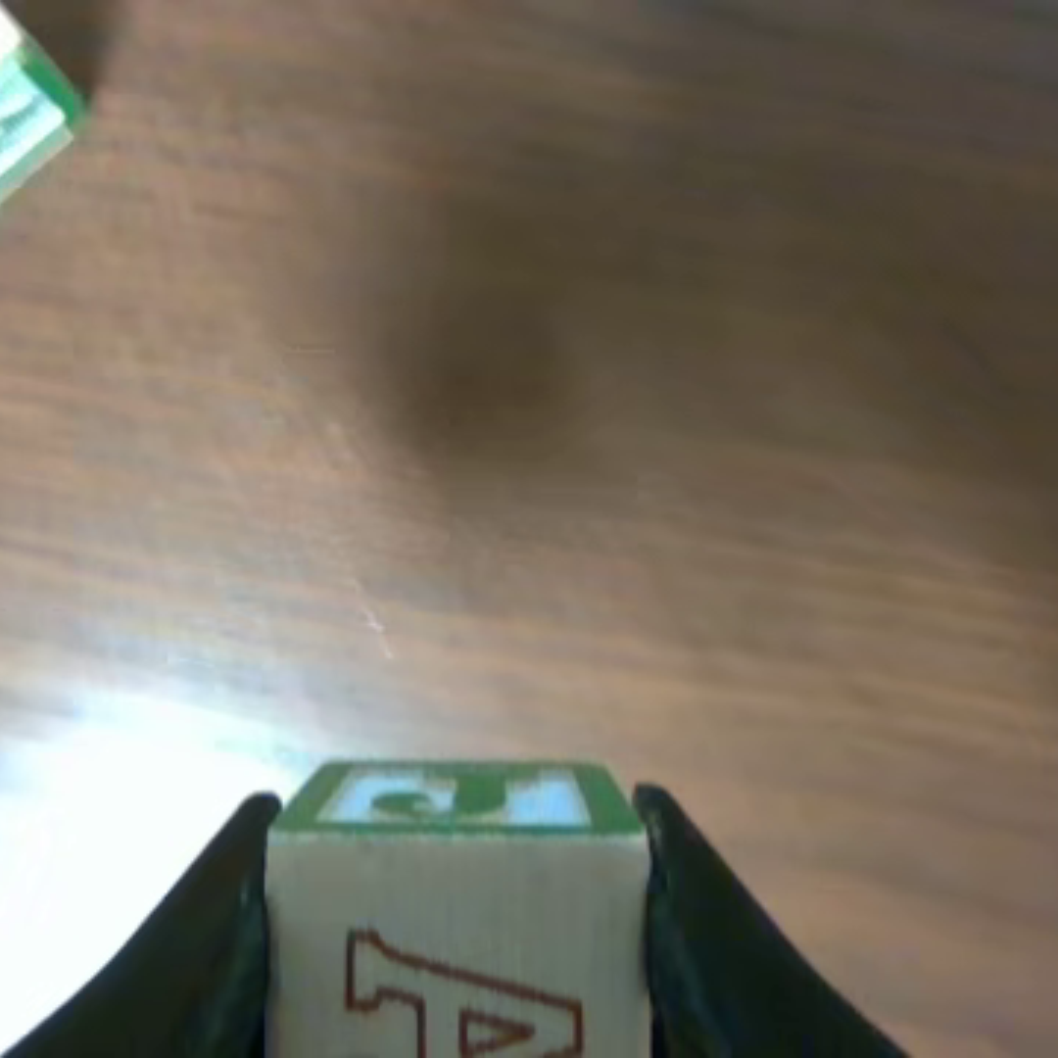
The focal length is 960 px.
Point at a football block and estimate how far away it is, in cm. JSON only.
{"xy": [459, 871], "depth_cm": 7.6}
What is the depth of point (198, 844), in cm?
16.9
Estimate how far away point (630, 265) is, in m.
0.165
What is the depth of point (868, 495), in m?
0.170
